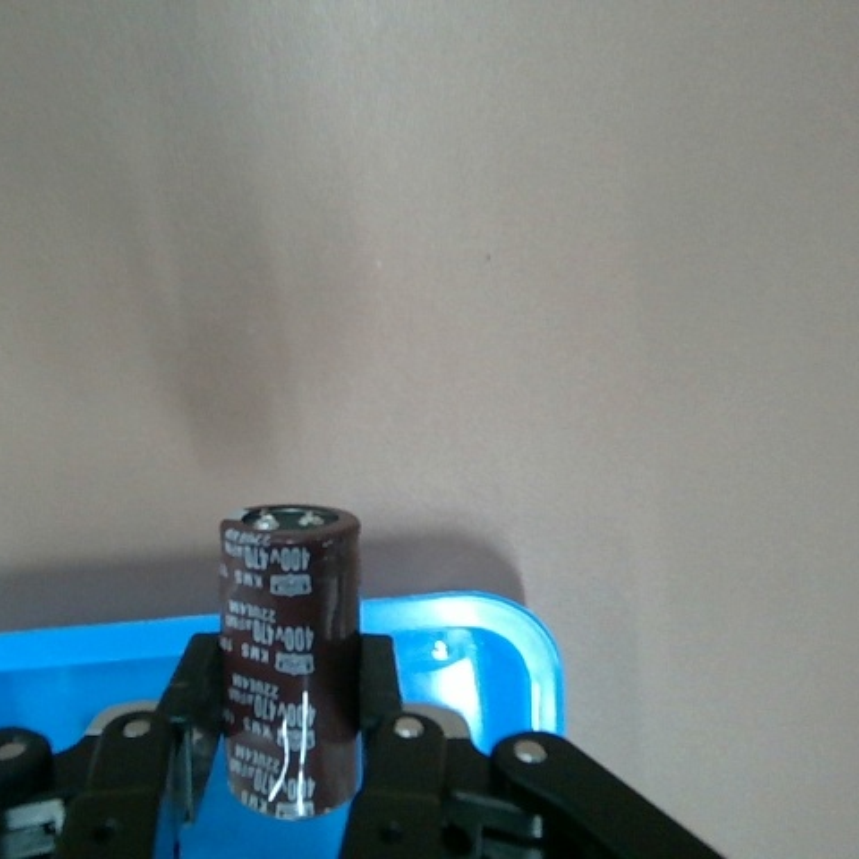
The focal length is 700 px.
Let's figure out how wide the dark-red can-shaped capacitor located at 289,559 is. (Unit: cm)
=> 2.8 cm
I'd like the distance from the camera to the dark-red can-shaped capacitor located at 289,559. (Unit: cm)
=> 13.4 cm
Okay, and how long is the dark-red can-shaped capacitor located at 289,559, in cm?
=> 6.4 cm
